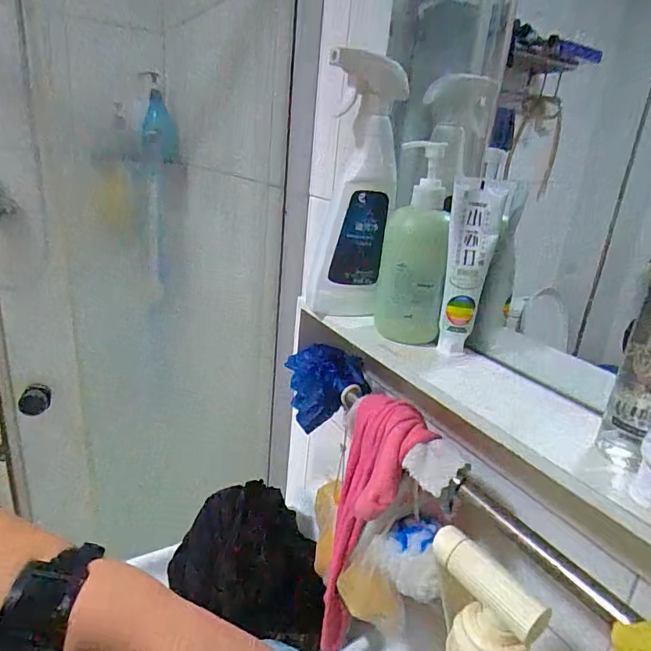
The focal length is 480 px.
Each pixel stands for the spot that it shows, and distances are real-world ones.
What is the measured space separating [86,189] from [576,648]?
3.163ft

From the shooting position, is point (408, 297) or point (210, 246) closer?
point (408, 297)

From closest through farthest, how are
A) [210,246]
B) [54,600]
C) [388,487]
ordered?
[54,600], [388,487], [210,246]

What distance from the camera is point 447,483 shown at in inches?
16.07

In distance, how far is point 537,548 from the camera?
1.135 ft

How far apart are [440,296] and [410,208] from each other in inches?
3.86

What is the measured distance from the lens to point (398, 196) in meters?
0.497

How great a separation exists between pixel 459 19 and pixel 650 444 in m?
0.419

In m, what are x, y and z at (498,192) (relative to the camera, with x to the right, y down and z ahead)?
(0.154, -0.118, 0.429)

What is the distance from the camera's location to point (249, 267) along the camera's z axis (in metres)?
0.860

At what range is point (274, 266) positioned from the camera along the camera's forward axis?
86.4cm

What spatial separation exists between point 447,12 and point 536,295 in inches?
11.12

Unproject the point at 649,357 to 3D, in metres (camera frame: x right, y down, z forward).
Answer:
(0.199, 0.019, 0.295)

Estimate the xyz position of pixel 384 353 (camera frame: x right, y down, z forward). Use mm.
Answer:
(58, 27, 474)

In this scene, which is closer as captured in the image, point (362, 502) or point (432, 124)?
point (362, 502)

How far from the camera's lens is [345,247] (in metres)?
0.532

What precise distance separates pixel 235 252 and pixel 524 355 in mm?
521

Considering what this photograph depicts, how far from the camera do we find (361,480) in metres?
0.461

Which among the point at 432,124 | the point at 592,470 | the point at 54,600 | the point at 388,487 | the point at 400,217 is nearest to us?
the point at 54,600

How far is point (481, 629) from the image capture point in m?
0.306

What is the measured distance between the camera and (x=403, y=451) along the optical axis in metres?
0.441

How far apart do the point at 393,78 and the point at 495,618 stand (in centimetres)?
47.6

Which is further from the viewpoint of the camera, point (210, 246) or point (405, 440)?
point (210, 246)
